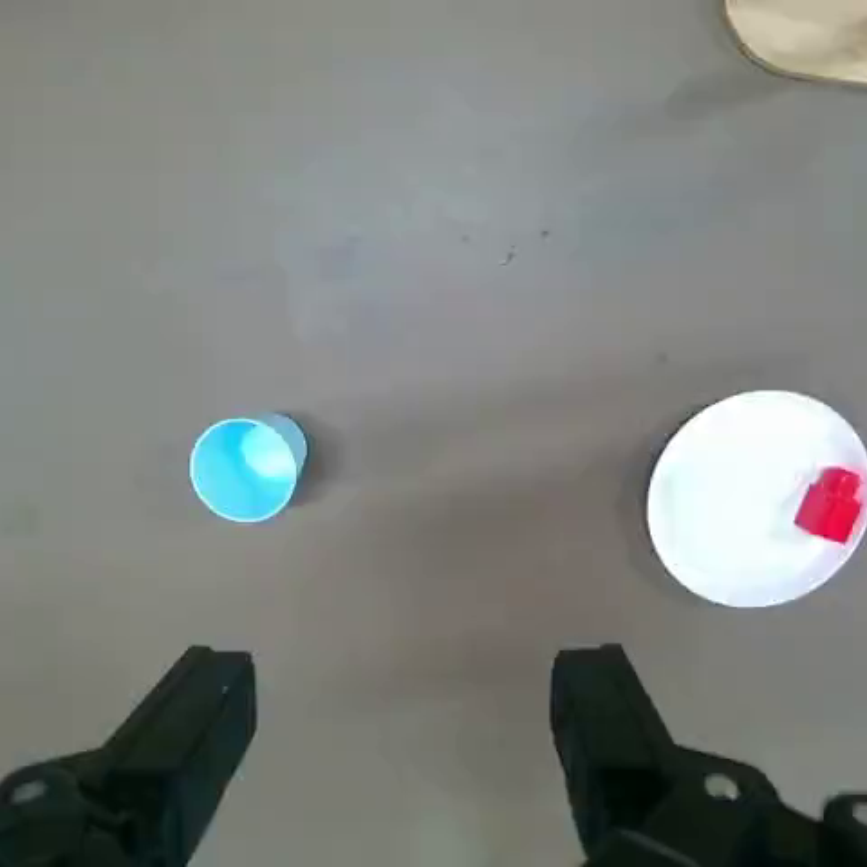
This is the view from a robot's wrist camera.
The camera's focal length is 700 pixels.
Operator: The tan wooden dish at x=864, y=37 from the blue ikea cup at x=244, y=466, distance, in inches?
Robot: 22in
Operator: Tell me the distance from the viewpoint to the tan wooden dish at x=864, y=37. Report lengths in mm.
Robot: 505mm
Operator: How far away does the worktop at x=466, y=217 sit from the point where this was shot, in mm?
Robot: 540mm
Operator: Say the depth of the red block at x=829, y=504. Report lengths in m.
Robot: 0.56m
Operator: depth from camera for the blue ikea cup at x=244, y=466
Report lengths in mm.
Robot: 566mm
